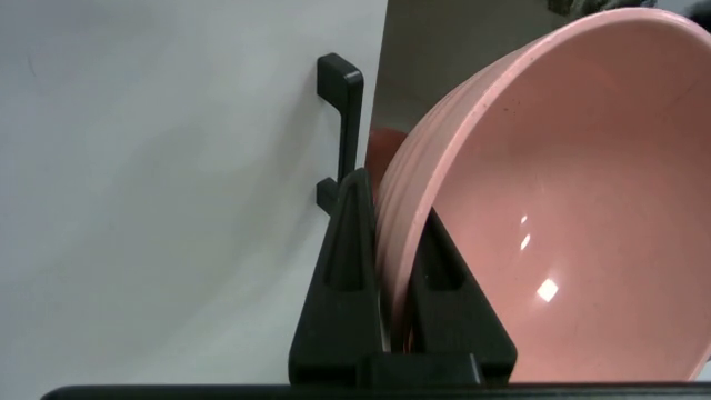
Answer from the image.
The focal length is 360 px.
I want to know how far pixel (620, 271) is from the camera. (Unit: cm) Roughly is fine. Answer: Maybe 15cm.
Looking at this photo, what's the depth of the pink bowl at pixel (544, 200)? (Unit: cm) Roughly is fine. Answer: Approximately 16cm.
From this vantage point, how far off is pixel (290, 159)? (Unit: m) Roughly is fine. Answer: I'd estimate 0.20m.
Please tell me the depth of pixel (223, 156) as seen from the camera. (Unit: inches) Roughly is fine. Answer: It's 7in away.
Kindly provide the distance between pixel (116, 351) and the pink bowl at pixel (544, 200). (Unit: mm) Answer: Roughly 227mm in a straight line.
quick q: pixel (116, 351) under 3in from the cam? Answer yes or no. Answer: No
